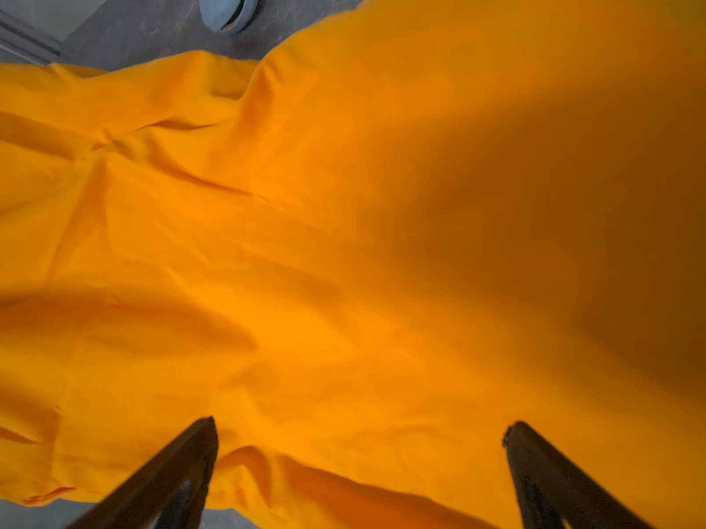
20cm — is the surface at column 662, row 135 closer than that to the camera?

yes

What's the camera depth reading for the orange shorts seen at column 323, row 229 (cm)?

17.5

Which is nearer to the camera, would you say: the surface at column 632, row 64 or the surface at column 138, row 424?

surface at column 632, row 64

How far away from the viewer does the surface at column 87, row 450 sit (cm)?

20.5

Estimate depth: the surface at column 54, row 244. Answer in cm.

19.7

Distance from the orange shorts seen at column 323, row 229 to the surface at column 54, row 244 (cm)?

17.6

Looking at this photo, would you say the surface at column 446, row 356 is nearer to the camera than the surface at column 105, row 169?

yes

